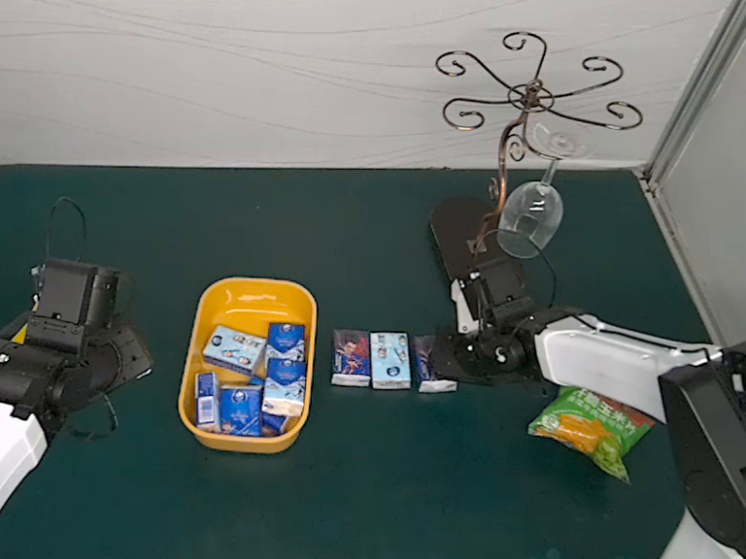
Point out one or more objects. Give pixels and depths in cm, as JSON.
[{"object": "black metal glass stand", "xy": [466, 241], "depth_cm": 111.9}, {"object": "clear wine glass", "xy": [529, 220], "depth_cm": 90.3}, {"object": "blue Tempo tissue pack", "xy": [239, 408], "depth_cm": 90.1}]
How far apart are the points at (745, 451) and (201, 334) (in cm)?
65.1
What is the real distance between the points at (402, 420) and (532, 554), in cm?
22.0
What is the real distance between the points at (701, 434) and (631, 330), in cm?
15.5
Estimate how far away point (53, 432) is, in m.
0.55
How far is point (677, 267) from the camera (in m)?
1.12
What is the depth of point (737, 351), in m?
0.53
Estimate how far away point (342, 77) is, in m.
1.15
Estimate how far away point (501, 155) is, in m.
0.98
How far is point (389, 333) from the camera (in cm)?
100.0
